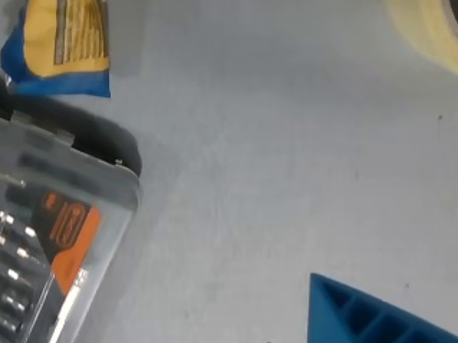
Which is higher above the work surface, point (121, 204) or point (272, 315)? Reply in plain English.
It's point (121, 204).
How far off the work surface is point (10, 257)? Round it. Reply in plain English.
Its height is 2 cm.
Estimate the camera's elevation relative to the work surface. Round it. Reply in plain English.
It's 35 cm up.
